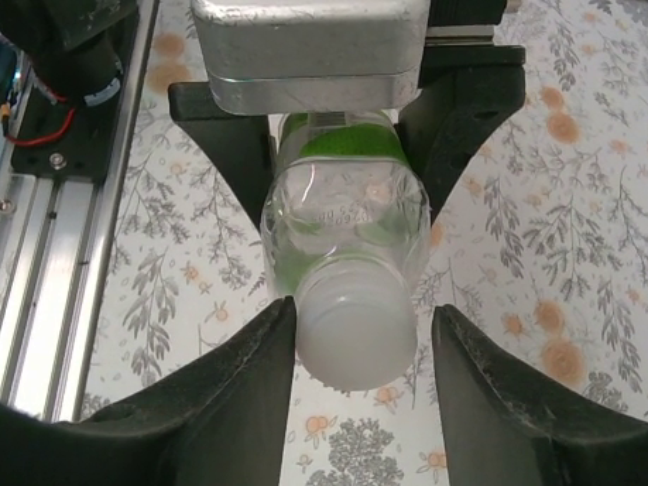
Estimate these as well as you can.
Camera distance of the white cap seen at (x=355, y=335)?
5.7 inches
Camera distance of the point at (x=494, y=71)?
6.3 inches
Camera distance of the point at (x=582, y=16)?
26.4 inches
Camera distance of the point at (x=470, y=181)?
21.0 inches
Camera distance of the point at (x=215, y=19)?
4.5 inches
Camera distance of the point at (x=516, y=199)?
20.9 inches
